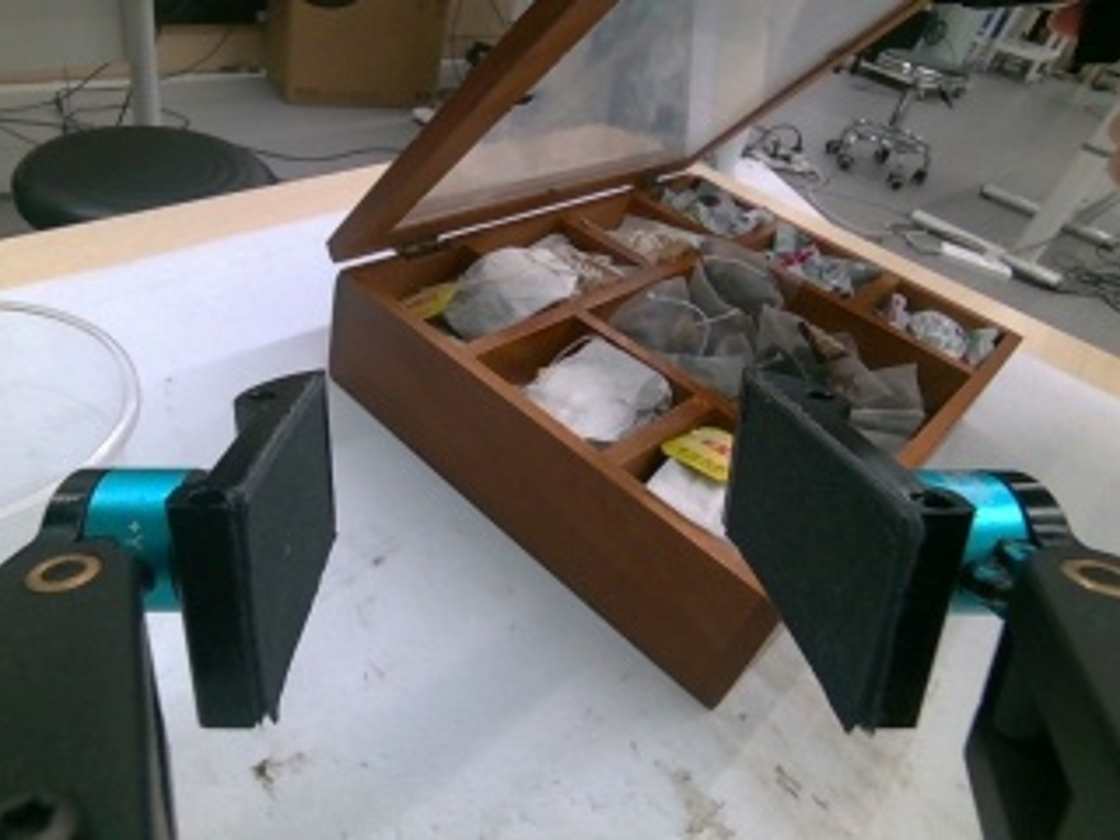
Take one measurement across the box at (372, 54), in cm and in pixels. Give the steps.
Real span ≈ 55.2 cm
Endpoints: (267, 54), (439, 54)
Span in pixels = 439 - 267 = 172 px
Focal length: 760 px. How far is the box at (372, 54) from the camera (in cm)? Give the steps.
Distance from the camera = focal length * real span / span in pixels = 760 * 55.2 / 172 = 243.9 cm
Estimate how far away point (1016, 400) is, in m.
0.42
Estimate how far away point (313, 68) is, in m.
2.38
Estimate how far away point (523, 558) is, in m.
0.26
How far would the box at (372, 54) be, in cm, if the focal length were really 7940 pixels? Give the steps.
Distance from the camera = focal length * real span / span in pixels = 7940 * 55.2 / 172 = 2548.2 cm
